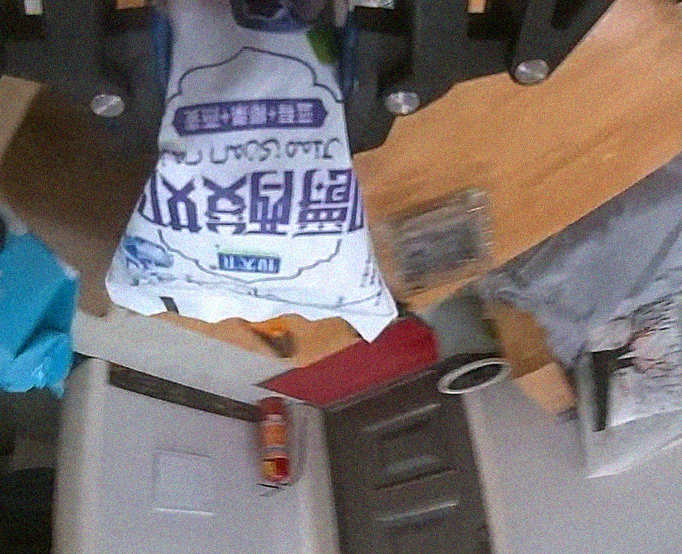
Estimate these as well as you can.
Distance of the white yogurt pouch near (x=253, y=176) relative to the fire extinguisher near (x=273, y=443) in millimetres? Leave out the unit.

2222

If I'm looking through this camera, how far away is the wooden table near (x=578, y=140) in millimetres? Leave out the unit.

503

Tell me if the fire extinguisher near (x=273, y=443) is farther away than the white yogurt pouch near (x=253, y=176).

yep

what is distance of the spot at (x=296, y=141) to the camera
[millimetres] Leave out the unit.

79

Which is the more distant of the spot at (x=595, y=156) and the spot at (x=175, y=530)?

spot at (x=175, y=530)

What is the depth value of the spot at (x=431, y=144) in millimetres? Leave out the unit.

482

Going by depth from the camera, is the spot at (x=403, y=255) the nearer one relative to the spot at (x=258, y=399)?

yep

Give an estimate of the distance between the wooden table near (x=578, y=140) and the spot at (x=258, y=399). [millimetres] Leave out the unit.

2087

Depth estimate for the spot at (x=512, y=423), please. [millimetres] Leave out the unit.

1666

